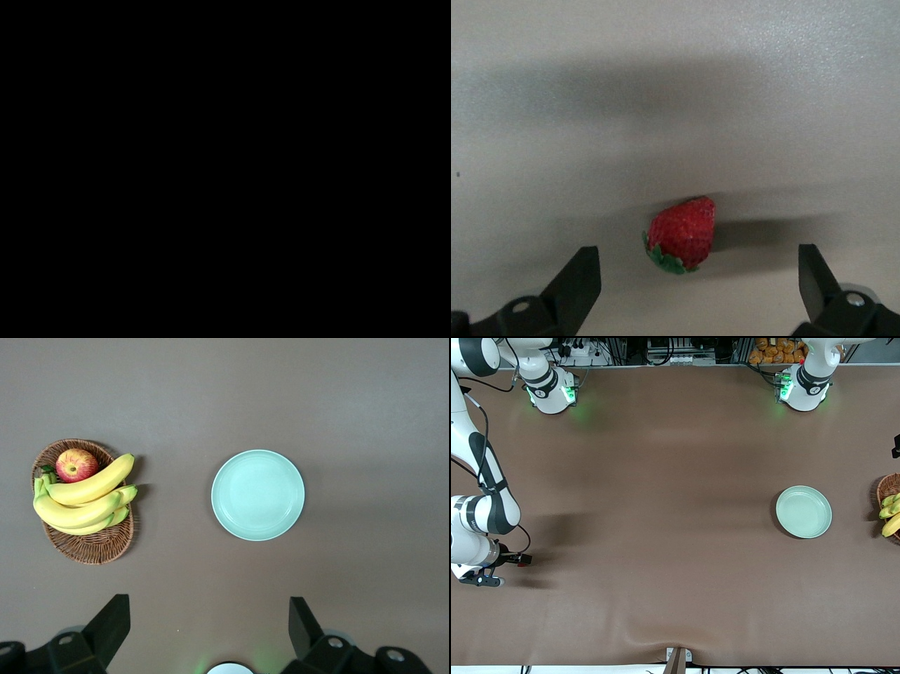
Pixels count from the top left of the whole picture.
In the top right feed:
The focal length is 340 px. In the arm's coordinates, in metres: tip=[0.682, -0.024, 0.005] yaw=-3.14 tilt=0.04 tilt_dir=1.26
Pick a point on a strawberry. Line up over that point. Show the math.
Strawberry: pixel (681, 234)
Spot straight below the gripper: (699, 250)
Gap right in the picture ≈ -0.008 m
Gap up in the picture ≈ 0.011 m
Picture right, in the arm's axes = (cos(yaw), sin(yaw)) = (cos(-3.14), sin(-3.14)) = (-1.000, -0.002)
Picture up, in the arm's axes = (-sin(yaw), cos(yaw)) = (0.002, -1.000)
Move = gap right * picture right + gap up * picture up = -0.008 * (-1.000, -0.002) + 0.011 * (0.002, -1.000) = (0.008, -0.011) m
New position = tip + move = (0.682, -0.024) + (0.008, -0.011) = (0.690, -0.035) m
Distance to move = sqrt(0.008^2 + (-0.011)^2) = 0.014 m
Lined up before the move (within 0.02 m)? 0.014 < 0.02, so yes
